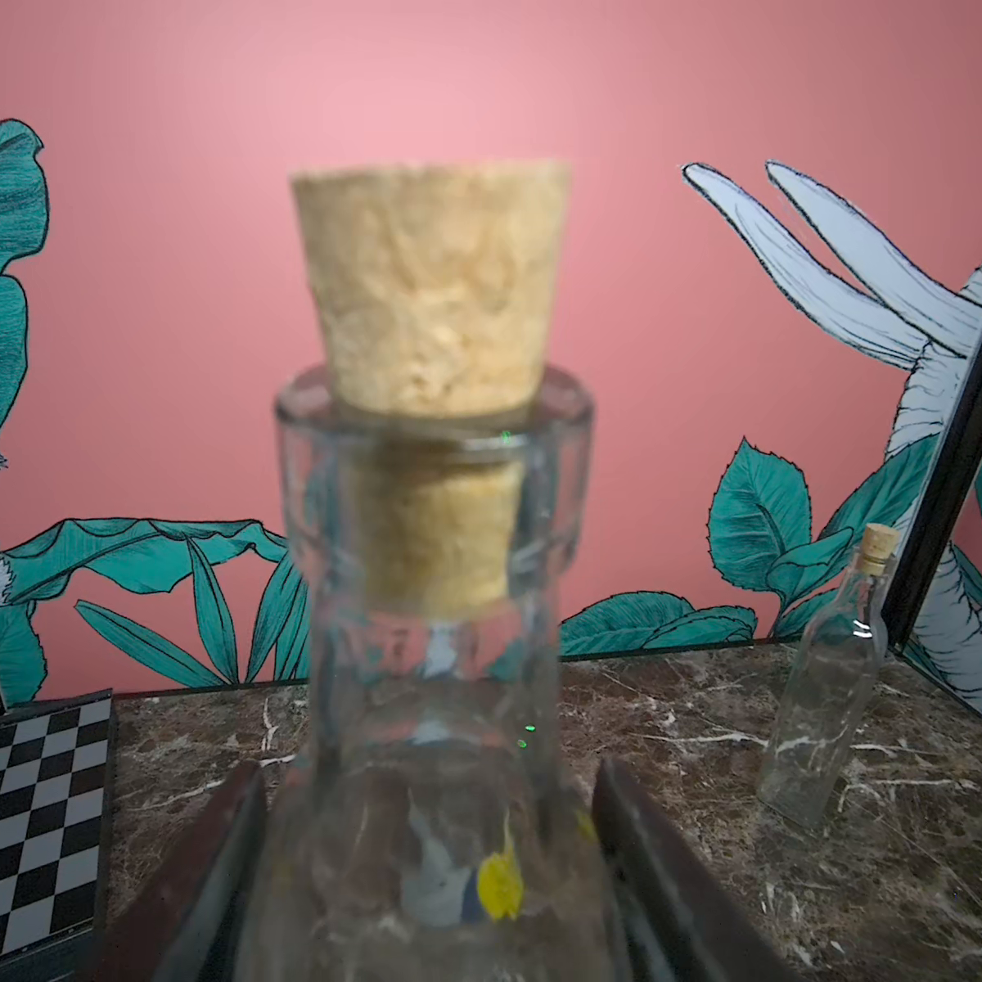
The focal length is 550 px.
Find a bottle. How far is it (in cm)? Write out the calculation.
Location: (844, 646)
Edges: (782, 814), (887, 527)
Apparent span = √((887 - 782)² + (814 - 527)²) = 306 px
Actual span ≈ 27.5 cm
Distance = focal length × actual span / apparent span = 550 × 27.5 / 306 = 49.4 cm
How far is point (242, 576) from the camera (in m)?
0.64
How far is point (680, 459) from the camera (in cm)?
68.5
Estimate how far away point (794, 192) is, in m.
0.60
